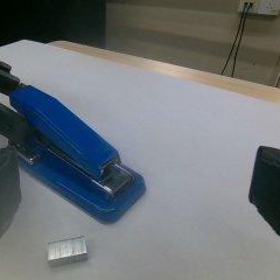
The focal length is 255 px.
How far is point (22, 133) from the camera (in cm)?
21.6
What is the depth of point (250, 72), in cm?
132.5
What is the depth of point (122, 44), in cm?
167.0
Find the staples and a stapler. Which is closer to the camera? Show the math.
Staples: pixel (67, 249), depth ≈ 15.7 cm
Stapler: pixel (75, 154), depth ≈ 18.7 cm
Depths: 15.7 < 18.7
Closer: staples
